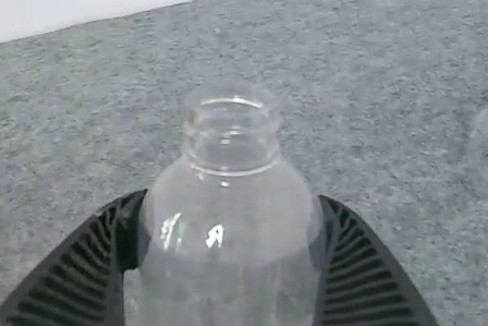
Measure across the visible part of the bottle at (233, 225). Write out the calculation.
Physical size ≈ 4.2 cm
Edge pixels: (138, 225), (322, 225)
Size in pixels = 322 - 138 = 184 px
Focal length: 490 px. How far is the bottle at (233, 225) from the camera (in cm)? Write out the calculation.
Depth = focal length × physical size / size in pixels = 490 × 4.2 / 184 = 11.2 cm
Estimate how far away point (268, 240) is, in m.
0.10
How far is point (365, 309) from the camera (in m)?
0.09
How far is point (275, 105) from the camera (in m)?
0.38
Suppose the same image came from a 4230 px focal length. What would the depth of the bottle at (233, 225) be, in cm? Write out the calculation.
Depth = focal length × physical size / size in pixels = 4230 × 4.2 / 184 = 96.6 cm
